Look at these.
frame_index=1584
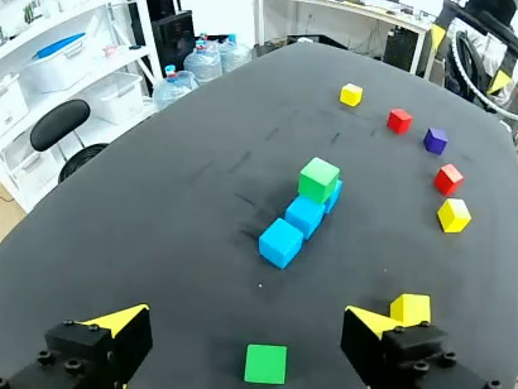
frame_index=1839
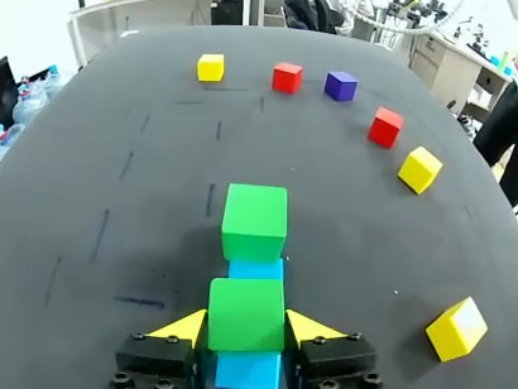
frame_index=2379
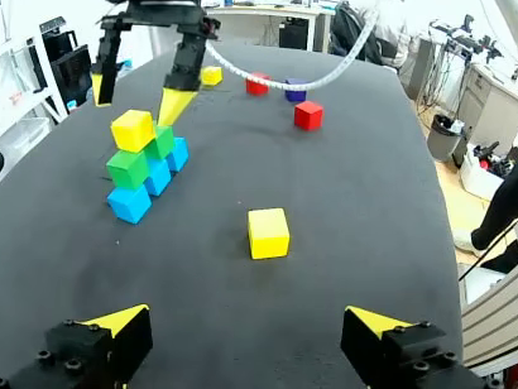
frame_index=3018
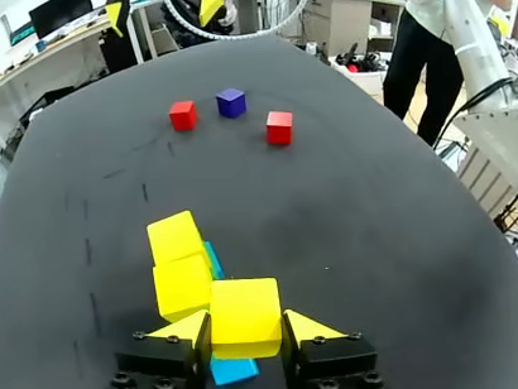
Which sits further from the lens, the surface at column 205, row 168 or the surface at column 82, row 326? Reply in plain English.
That's the surface at column 205, row 168.
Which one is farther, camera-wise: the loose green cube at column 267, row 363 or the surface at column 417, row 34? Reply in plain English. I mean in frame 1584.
The surface at column 417, row 34 lies farther out.
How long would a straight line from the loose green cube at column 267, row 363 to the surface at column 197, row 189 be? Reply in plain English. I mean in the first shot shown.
About 21.9 centimeters apart.
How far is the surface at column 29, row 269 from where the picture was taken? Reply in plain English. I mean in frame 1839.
The surface at column 29, row 269 sits about 14.7 centimeters away.
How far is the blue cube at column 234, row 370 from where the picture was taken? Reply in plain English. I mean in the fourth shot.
About 15.1 centimeters.
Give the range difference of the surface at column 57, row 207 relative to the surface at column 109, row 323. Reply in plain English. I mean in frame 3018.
9.3 centimeters more distance.
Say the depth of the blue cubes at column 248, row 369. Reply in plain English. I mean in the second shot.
About 10.4 centimeters.
